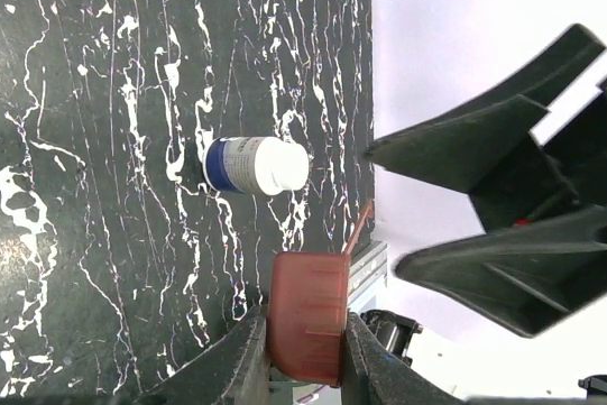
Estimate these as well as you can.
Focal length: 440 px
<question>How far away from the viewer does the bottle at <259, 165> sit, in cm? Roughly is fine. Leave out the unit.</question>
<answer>37</answer>
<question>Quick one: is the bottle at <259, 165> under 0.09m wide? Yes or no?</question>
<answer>yes</answer>
